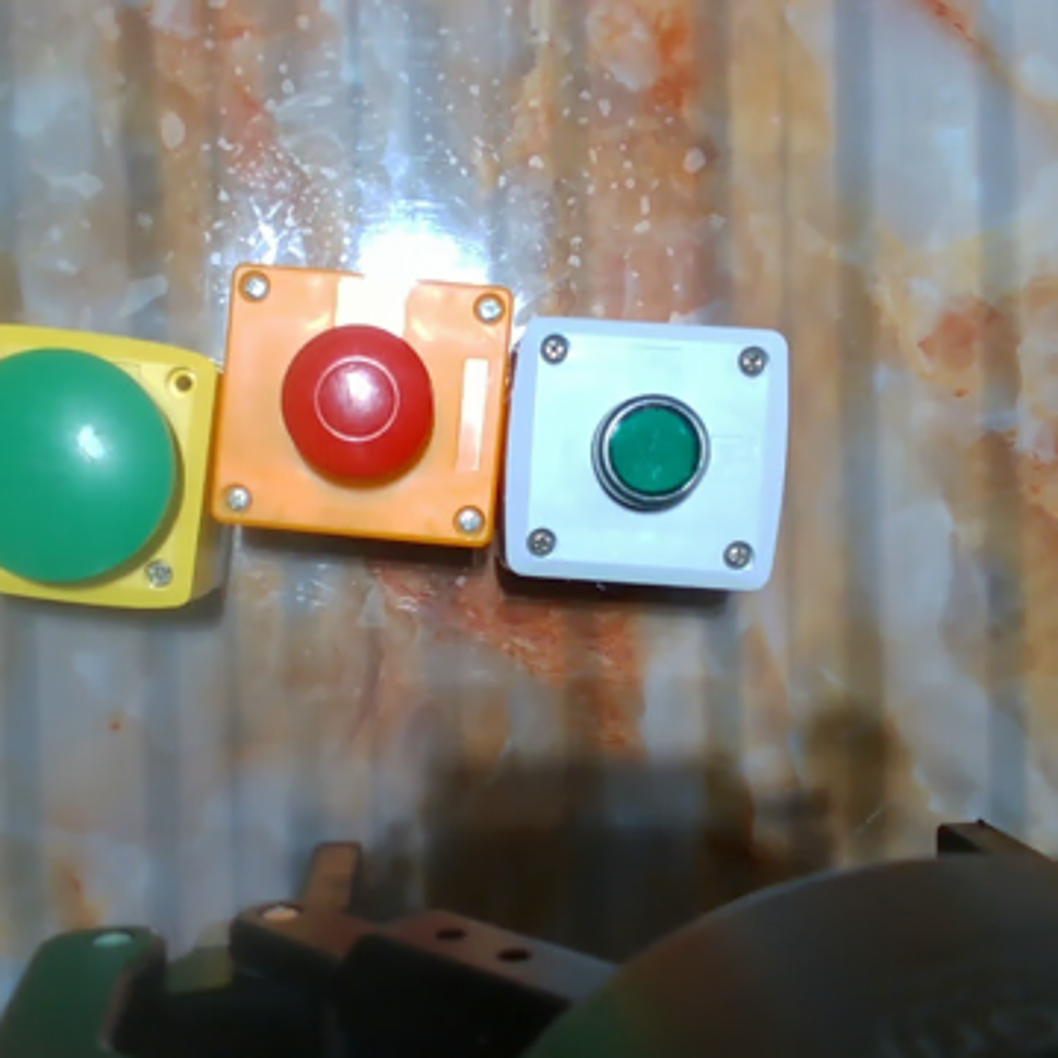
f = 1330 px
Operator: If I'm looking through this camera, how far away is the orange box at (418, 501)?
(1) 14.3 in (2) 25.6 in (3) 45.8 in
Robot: 1
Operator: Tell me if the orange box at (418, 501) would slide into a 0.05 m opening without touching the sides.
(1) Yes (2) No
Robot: 2
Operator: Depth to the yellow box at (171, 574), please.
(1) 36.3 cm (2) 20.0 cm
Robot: 1
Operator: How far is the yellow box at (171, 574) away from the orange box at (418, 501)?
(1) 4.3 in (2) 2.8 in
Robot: 2
